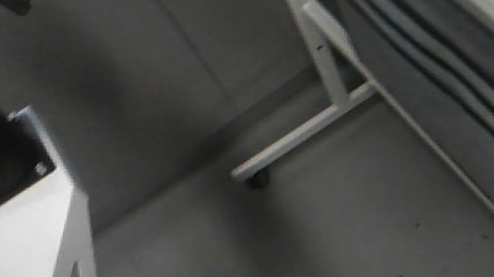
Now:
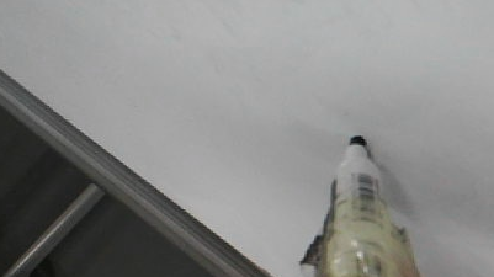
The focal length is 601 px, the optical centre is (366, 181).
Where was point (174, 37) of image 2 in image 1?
out of view
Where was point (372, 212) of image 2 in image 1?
out of view
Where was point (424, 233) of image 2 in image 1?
out of view
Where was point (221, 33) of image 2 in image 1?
out of view
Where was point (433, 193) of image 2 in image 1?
out of view
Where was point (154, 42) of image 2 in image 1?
out of view
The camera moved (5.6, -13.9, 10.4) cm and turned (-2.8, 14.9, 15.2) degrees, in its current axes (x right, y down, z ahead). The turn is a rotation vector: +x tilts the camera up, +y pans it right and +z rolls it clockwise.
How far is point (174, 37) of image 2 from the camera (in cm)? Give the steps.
In image 1: out of view, so can't triangulate
Estimated depth ≈ 20.7 cm
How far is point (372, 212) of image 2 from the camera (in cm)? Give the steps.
In image 1: out of view, so can't triangulate
Estimated depth ≈ 14.3 cm
